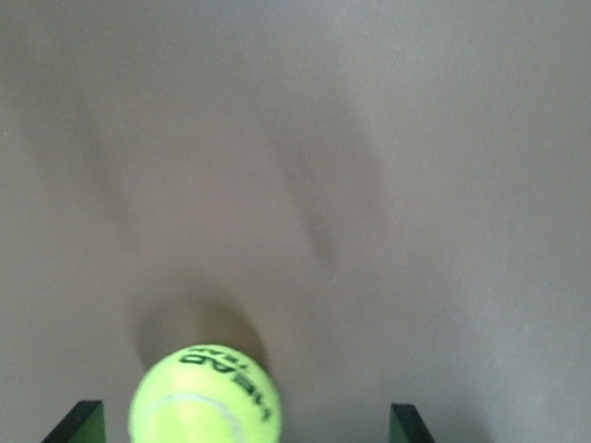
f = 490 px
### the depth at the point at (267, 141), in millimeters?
Its depth is about 221 mm.

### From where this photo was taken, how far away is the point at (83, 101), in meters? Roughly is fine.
Approximately 0.23 m.

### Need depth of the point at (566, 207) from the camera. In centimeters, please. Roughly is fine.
Its depth is about 21 cm.

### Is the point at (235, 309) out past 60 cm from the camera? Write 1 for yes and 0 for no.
0

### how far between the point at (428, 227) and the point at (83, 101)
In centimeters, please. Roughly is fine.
Around 17 cm.

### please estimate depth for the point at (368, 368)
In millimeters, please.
Estimated at 236 mm.

